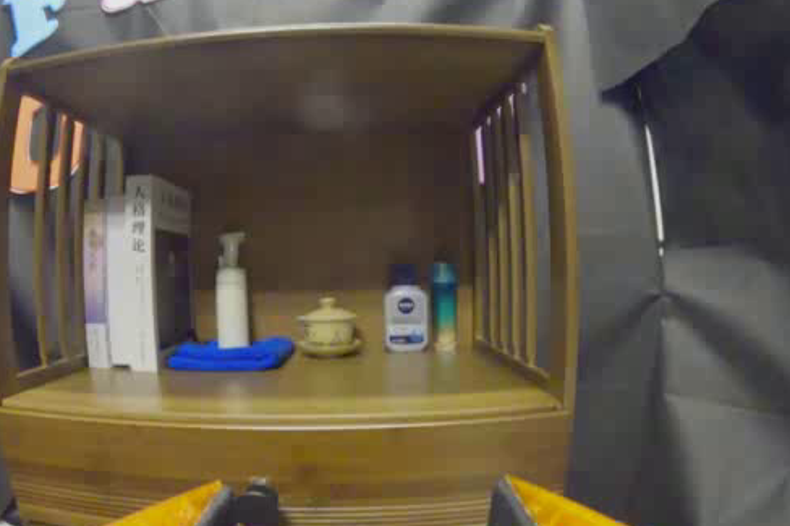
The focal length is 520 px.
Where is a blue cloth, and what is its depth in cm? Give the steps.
Location: (195, 355)
Edge pixels: (168, 361), (291, 351)
Size in pixels = √((291 − 168)² + (361 − 351)²) = 123 px
True size ≈ 15.5 cm
Distance from the camera = focal length × true size ÷ size in pixels = 520 × 15.5 ÷ 123 = 65.5 cm
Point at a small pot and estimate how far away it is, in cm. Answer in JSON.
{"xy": [331, 322], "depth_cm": 67.9}
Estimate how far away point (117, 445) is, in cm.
39.7
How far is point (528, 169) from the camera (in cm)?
50.6
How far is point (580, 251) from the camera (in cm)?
98.6
